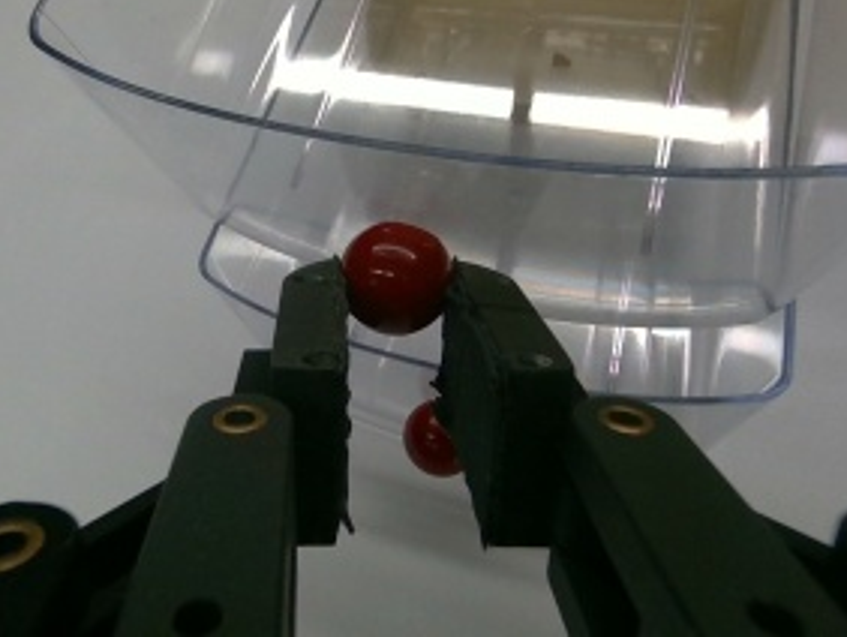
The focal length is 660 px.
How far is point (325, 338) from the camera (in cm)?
8.3
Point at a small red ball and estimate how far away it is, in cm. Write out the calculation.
Pixel: (397, 262)
Edge pixels: (396, 223), (396, 335)
Span in the image = 335 - 223 = 112 px
Physical span ≈ 1.9 cm
Distance = focal length × physical span / span in the image = 660 × 1.9 / 112 = 11.2 cm
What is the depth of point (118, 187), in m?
0.269
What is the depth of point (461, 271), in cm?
11.0
